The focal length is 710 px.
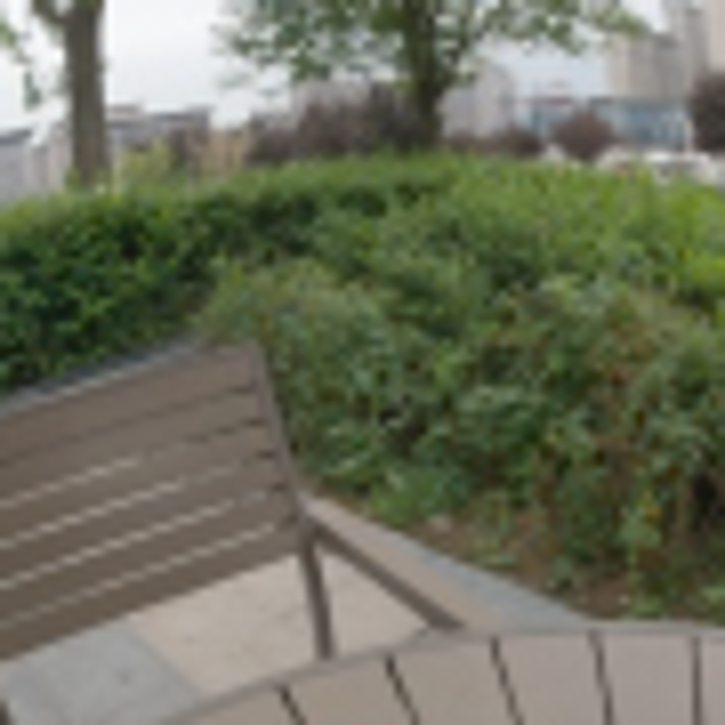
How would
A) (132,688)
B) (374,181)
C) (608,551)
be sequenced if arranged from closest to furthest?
1. (132,688)
2. (608,551)
3. (374,181)

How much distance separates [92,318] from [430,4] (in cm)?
452.8

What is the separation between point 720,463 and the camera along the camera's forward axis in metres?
1.628

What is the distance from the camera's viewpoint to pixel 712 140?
562.9 centimetres

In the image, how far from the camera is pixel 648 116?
6.093 m

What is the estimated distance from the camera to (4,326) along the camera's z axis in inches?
115.29

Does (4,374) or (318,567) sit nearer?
(318,567)

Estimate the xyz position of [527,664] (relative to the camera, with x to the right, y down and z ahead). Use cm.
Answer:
(11.2, 19.6, 42.9)

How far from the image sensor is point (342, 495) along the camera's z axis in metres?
2.416

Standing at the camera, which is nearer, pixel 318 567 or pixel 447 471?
pixel 318 567

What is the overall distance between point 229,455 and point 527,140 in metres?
6.289

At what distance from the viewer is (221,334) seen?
2.924 metres

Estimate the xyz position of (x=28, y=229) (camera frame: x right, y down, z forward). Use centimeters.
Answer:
(-149.7, -70.0, 295.4)

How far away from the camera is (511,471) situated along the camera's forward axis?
83.62 inches

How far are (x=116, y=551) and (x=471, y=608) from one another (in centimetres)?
45.2

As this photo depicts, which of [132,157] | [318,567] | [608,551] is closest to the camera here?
[318,567]

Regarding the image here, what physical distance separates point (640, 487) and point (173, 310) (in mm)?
2555

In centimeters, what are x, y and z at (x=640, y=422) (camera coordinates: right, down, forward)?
(73.0, 12.9, 176.6)

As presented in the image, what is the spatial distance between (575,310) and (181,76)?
4.536m

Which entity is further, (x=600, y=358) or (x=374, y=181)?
(x=374, y=181)

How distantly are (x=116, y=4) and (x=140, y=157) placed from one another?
4.495ft

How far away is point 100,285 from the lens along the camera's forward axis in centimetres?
325.1

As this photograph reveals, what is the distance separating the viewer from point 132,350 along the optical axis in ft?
11.275
